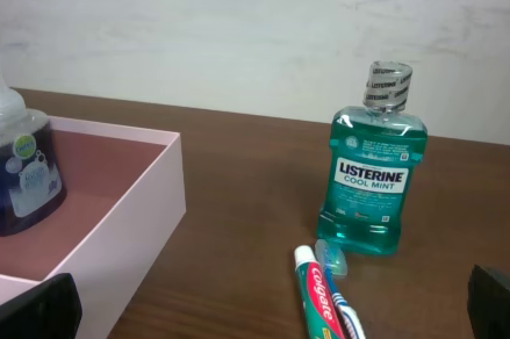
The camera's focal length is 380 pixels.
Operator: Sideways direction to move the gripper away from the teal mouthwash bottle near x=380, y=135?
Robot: left
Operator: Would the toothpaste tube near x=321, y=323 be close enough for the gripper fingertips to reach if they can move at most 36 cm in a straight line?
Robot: yes
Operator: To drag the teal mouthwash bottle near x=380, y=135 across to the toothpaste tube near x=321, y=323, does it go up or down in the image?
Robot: down
